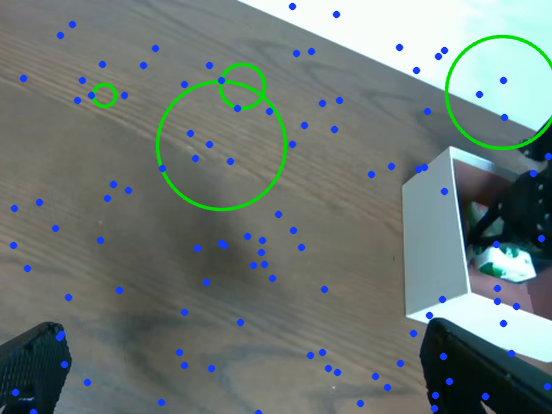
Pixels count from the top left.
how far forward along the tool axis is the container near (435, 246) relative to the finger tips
around 11.0in
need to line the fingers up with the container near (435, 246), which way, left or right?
right
